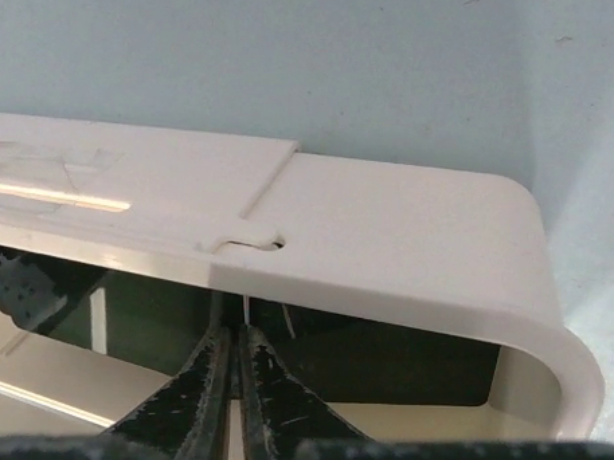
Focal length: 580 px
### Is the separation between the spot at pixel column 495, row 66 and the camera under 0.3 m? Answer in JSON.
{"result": true}

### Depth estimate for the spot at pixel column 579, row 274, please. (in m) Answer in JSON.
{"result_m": 0.149}

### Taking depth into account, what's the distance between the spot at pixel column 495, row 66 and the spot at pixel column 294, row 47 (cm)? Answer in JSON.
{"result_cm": 4.5}

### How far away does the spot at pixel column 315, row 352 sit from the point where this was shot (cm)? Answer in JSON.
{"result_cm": 17.4}

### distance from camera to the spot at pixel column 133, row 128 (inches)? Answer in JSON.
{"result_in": 6.5}

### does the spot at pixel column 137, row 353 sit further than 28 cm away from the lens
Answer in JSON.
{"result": false}

